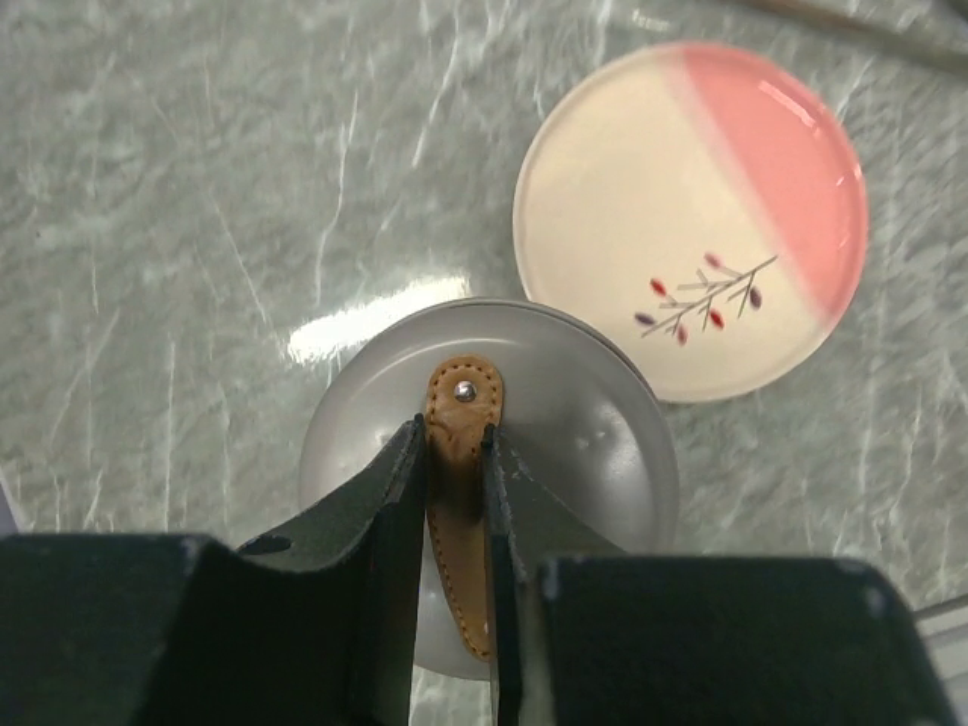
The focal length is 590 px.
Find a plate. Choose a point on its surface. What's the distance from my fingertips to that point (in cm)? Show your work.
Where the fingertips would meet: at (458, 437), depth ~ 14.9 cm
Plate: at (690, 197), depth ~ 35.3 cm
Forward = object depth - fingertip depth = 35.3 - 14.9 = 20.4 cm
Right of the fingertips ~ 13.0 cm
Down from the fingertips ~ -11.9 cm
Straight-line distance = sqrt(forward**2 + right**2 + down**2) = sqrt(20.4**2 + 13.0**2 + (-11.9)**2) = 27.0 cm
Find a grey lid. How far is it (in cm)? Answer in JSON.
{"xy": [583, 416], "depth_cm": 15.3}
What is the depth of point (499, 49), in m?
0.359
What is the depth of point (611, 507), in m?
0.155
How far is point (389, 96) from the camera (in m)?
0.360
